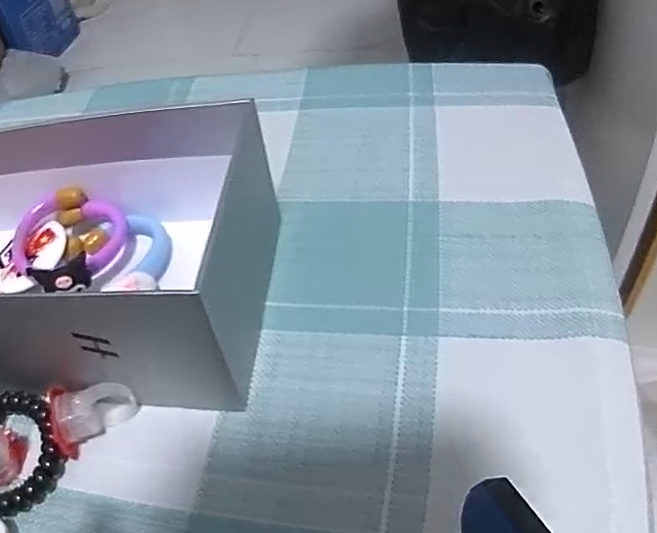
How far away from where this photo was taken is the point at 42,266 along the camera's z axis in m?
0.241

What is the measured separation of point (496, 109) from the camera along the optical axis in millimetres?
303

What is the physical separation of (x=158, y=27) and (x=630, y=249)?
1263 mm

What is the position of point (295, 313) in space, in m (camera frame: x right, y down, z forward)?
(-0.013, 0.018, 0.228)

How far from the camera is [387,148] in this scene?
29.1 centimetres

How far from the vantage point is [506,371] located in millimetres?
203

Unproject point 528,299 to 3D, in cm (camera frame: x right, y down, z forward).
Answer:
(7.7, 1.2, 22.1)

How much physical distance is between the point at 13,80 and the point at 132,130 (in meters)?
1.049

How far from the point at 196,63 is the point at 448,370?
115.5 cm

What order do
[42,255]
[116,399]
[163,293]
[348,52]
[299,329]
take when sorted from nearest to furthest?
1. [163,293]
2. [116,399]
3. [299,329]
4. [42,255]
5. [348,52]

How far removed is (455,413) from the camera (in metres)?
0.194

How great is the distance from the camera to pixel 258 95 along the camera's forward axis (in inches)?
13.32

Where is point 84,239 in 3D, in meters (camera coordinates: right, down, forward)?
(-0.109, -0.013, 0.258)

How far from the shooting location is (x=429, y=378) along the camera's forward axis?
0.204 meters

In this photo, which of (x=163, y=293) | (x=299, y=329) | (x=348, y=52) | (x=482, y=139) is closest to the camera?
(x=163, y=293)

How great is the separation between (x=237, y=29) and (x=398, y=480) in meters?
1.293

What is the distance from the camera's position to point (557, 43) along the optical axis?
432 millimetres

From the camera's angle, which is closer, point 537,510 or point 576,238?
point 537,510

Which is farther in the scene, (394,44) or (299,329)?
(394,44)

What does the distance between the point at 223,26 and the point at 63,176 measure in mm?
1199

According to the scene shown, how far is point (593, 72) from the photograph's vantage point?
1.548 feet

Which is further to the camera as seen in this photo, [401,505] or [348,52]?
[348,52]

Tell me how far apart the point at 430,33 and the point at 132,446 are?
42.6cm
